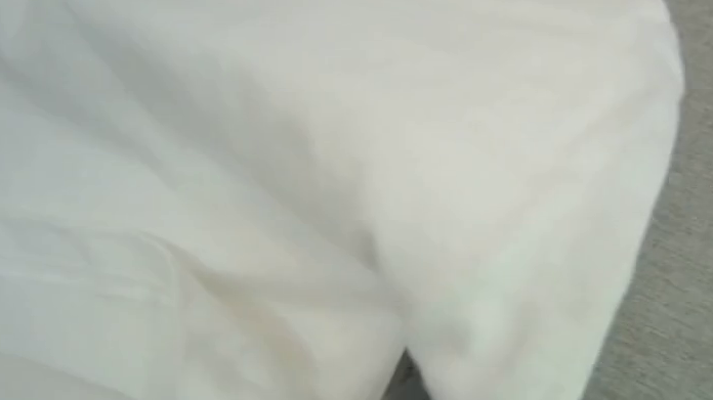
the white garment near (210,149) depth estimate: 158 millimeters.
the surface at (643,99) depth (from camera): 126 millimeters.
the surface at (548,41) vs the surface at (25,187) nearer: The surface at (548,41).
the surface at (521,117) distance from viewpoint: 127 millimeters.
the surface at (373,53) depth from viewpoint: 145 millimeters.
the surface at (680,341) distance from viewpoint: 117 millimeters.
